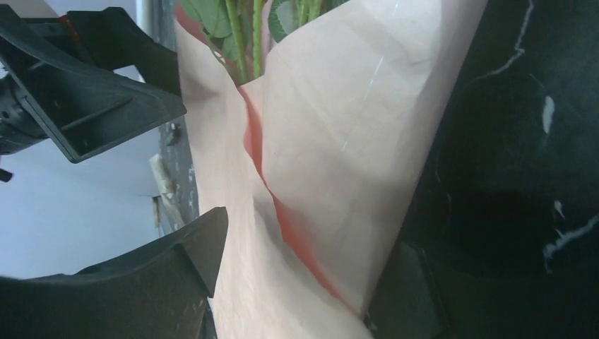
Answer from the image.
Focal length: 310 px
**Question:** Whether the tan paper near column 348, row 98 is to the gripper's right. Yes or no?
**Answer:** Yes

